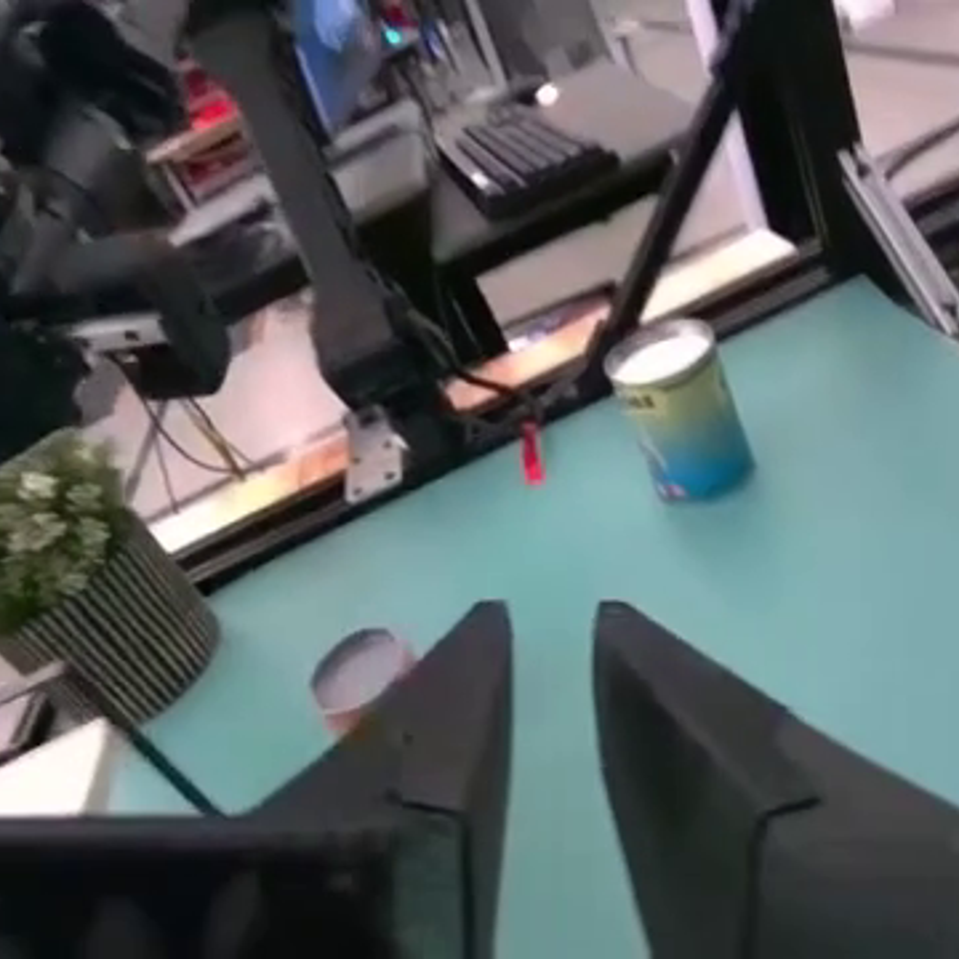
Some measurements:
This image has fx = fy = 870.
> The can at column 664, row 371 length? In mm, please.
It's 113 mm long.
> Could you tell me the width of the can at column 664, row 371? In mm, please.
59 mm, roughly.
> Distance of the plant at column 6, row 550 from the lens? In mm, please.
Close to 547 mm.
